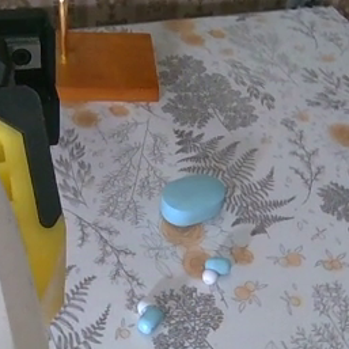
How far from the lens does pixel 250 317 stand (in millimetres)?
414

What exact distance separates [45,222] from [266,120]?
0.502 meters

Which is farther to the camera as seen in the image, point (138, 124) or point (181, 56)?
point (181, 56)

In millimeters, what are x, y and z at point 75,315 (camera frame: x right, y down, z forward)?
(-76, 108, 396)

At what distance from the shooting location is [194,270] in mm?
440

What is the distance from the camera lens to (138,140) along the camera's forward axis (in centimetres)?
55.2

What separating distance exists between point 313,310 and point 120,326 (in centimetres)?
15.5

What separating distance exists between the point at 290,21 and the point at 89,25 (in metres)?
0.293

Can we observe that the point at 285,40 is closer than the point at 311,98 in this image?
No

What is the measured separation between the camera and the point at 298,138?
0.585 meters

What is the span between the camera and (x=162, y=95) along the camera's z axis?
615 millimetres

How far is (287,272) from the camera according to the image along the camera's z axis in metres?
0.450

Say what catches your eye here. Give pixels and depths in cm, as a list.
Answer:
- closed pale-blue case (192, 200): 46.3 cm

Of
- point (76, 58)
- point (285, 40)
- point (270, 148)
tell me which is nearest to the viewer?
point (270, 148)

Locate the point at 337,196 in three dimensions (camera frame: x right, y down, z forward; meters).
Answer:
(0.158, 0.022, 0.525)

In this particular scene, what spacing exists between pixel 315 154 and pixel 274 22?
0.281m

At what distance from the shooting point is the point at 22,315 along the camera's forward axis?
76 millimetres

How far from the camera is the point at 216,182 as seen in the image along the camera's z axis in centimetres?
48.1
